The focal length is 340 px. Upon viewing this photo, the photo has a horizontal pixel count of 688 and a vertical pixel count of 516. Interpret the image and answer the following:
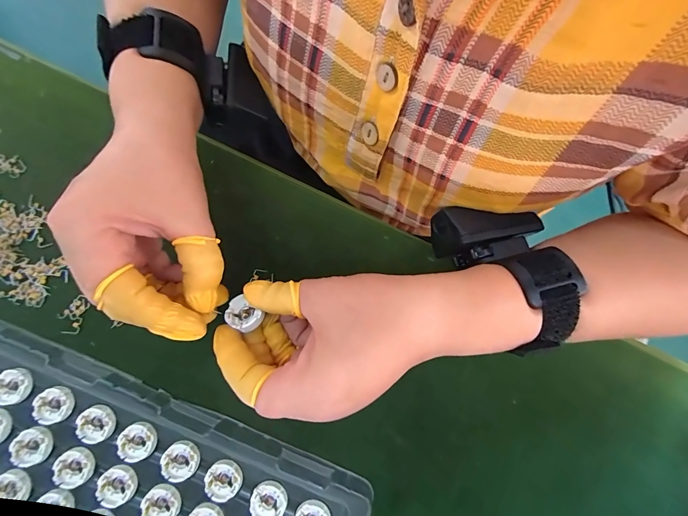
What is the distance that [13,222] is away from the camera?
0.257 metres

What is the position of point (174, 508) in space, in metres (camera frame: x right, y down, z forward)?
(-0.108, 0.161, 0.214)

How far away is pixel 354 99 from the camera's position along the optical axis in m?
0.188

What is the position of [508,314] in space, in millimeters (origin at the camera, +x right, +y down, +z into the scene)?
(82, 28, 167)

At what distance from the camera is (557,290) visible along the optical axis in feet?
0.555

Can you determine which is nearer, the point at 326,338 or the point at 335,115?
the point at 326,338

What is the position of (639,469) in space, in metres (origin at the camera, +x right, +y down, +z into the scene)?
(0.200, 0.142, 0.223)

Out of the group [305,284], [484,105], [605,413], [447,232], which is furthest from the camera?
[605,413]

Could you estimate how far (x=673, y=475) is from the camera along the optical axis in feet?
0.729

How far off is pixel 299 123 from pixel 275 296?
0.123 meters

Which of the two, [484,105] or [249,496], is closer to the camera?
[484,105]

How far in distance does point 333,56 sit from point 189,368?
0.254 m

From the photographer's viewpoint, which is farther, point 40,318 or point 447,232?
point 40,318

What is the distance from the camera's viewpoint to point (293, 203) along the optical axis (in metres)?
0.264

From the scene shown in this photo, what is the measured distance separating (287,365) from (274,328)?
48 millimetres

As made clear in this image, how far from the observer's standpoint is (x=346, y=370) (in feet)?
0.506

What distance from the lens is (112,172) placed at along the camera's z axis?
16.4 cm

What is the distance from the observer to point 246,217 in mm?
256

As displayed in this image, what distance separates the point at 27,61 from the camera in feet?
0.949

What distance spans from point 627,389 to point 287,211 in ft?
0.903

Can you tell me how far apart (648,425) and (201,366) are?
1.097 ft

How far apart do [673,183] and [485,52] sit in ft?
0.370

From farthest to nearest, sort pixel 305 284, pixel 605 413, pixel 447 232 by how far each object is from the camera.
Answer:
1. pixel 605 413
2. pixel 447 232
3. pixel 305 284
